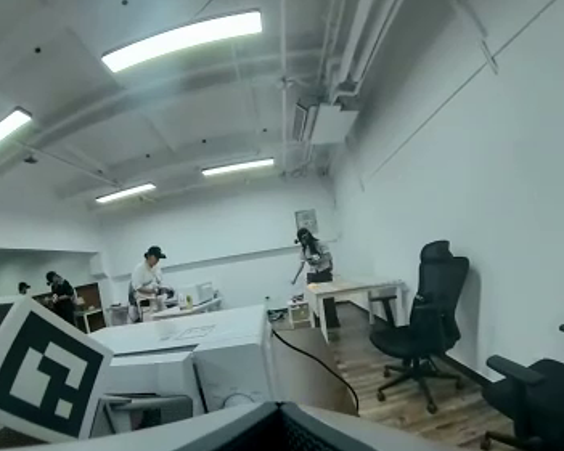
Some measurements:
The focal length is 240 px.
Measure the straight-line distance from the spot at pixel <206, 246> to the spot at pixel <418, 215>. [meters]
About 4.255 m apart.

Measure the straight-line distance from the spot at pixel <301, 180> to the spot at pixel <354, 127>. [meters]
About 1.958 m apart.

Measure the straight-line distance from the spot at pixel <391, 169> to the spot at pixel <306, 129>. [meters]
About 1.338 m apart.

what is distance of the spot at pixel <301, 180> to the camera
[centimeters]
It's about 543.3 cm away.

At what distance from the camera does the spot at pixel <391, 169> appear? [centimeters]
268.6 cm.

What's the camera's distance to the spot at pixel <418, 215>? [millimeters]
Roughly 2206 mm.

